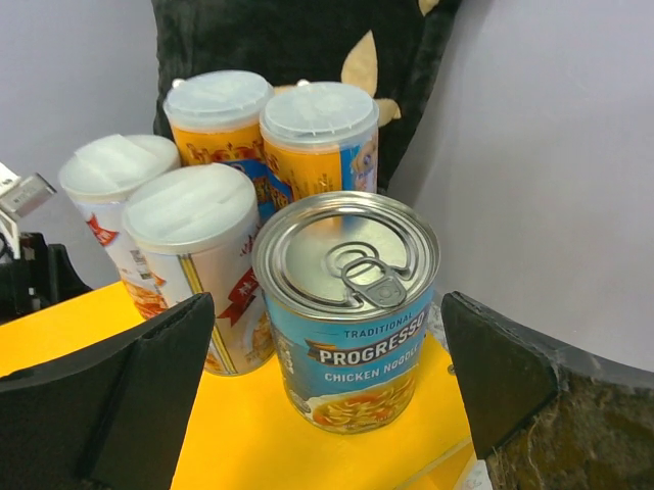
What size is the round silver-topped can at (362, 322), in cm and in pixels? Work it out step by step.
True span ≈ 13.4 cm
Opposite edges: (329, 193), (389, 422)
Span in pixels = √((389 - 329)² + (422 - 193)²) = 237 px
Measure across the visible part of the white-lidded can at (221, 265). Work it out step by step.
True span ≈ 12.9 cm
Opposite edges: (170, 173), (271, 352)
Span in pixels = √((271 - 170)² + (352 - 173)²) = 206 px
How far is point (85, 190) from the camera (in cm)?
21.5
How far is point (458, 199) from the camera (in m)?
0.612
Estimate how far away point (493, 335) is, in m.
0.103
